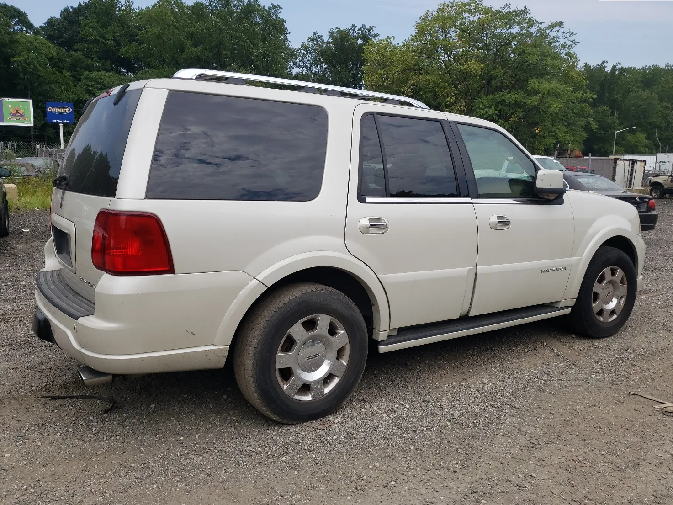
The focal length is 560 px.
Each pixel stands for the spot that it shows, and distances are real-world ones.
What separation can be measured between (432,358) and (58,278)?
9.16 feet

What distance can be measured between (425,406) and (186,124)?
227 cm

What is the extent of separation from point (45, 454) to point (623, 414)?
3.44 meters

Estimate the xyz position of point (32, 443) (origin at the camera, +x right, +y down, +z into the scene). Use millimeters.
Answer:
(-1652, 1040, 3041)

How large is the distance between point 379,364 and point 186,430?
1.64 m

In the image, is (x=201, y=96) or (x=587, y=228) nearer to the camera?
(x=201, y=96)

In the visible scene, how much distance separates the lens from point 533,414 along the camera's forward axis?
355 centimetres

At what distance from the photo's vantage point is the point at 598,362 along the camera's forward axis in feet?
14.8

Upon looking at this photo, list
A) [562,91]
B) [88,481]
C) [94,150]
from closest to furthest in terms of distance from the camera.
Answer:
[88,481], [94,150], [562,91]

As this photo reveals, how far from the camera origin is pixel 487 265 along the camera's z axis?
402 cm

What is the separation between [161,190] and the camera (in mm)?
2792

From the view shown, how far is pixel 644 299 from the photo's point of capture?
665cm

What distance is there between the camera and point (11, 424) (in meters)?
3.25

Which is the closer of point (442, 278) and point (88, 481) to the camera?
point (88, 481)

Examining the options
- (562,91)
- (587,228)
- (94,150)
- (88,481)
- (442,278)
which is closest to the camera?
(88,481)

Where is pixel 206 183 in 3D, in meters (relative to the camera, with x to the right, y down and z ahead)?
(-0.68, -0.36, 2.91)

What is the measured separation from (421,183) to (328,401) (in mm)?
1550

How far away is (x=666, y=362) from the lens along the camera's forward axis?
4.53 metres

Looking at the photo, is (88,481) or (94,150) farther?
(94,150)

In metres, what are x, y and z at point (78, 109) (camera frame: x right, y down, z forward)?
(-25.89, -14.37, 56.23)

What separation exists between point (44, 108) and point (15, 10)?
24915 mm

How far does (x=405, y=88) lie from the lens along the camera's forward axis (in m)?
35.7

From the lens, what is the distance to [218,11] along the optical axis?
200 feet
